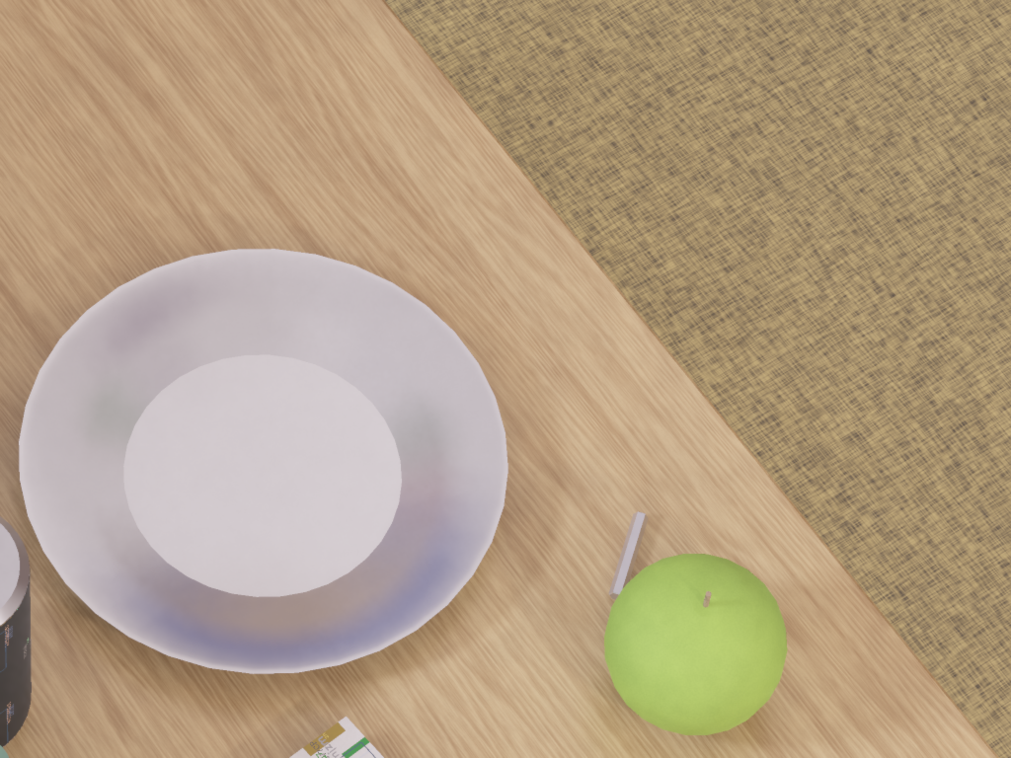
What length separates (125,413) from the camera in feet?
6.77

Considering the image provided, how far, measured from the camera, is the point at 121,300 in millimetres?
2078

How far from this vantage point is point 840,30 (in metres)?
2.98

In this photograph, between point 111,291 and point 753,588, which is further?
point 111,291

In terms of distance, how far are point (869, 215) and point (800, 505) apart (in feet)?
0.72

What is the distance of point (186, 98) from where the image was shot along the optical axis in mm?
2160

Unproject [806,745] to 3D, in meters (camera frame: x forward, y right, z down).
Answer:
(2.014, 0.132, 0.161)

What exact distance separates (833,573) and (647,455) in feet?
0.33

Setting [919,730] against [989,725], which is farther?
[989,725]

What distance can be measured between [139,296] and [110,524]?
0.11 metres

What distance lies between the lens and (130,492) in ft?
6.71

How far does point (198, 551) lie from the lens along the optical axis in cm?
203.3

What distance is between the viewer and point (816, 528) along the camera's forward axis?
279.2cm

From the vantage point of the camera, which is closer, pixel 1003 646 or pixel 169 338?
pixel 169 338

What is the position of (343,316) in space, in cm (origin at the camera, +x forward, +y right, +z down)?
(209.1, -7.4, -2.9)

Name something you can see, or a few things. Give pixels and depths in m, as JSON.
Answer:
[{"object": "plate", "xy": [263, 461], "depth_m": 2.059}]

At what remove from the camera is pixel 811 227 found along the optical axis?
2903 millimetres

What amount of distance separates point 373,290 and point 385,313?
12 mm
